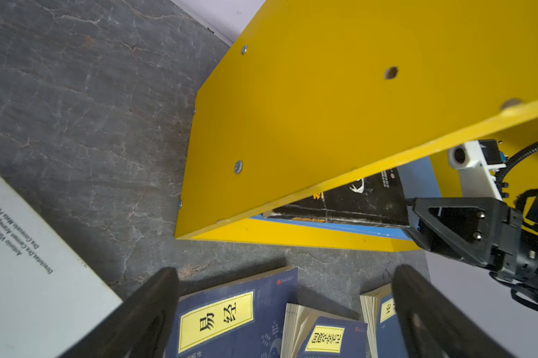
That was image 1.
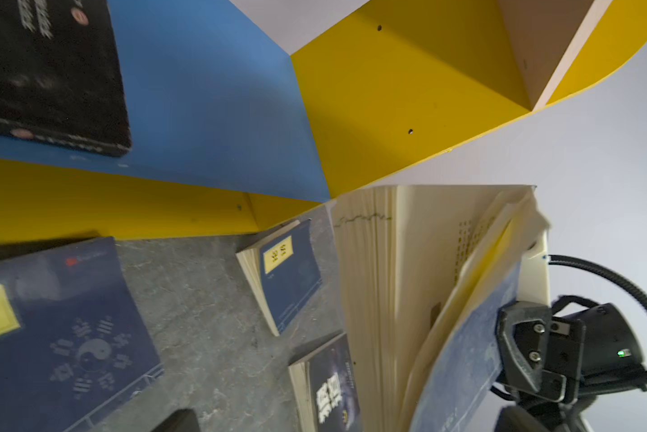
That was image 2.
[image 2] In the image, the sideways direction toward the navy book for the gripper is left.
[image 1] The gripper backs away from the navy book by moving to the left.
